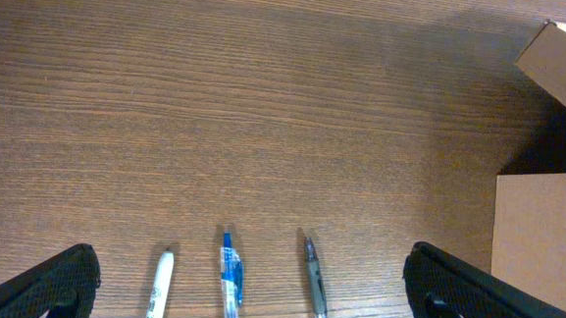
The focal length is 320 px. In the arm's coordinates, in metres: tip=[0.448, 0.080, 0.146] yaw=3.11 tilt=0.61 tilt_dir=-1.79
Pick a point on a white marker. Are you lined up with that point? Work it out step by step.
White marker: pixel (165, 264)
Going straight down, the gripper lands at: (229, 219)
Gap right in the picture ~ -0.046 m
Gap up in the picture ~ -0.031 m
Picture right, in the arm's axes = (cos(yaw), sin(yaw)) = (cos(3.11), sin(3.11)) = (-1.000, 0.032)
Picture up, in the arm's axes = (-sin(yaw), cos(yaw)) = (-0.032, -1.000)
Move = gap right * picture right + gap up * picture up = -0.046 * (-1.000, 0.032) + (-0.031) * (-0.032, -1.000) = (0.047, 0.030) m
Target = tip + move = (0.448, 0.080) + (0.047, 0.030) = (0.495, 0.110) m
Distance to move = sqrt(0.047**2 + 0.030**2) = 0.056 m
Lined up (within 0.02 m)? 0.056 >= 0.02, so no
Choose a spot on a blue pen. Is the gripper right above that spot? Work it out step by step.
Blue pen: pixel (231, 260)
Going straight down, the gripper lands at: (229, 219)
Gap right in the picture ~ 0.001 m
Gap up in the picture ~ -0.030 m
Picture right, in the arm's axes = (cos(yaw), sin(yaw)) = (cos(3.11), sin(3.11)) = (-1.000, 0.032)
Picture up, in the arm's axes = (-sin(yaw), cos(yaw)) = (-0.032, -1.000)
Move = gap right * picture right + gap up * picture up = 0.001 * (-1.000, 0.032) + (-0.030) * (-0.032, -1.000) = (0.000, 0.030) m
Target = tip + move = (0.448, 0.080) + (0.000, 0.030) = (0.448, 0.110) m
Distance to move = sqrt(0.000**2 + 0.030**2) = 0.030 m
Lined up (within 0.02 m)? 0.030 >= 0.02, so no
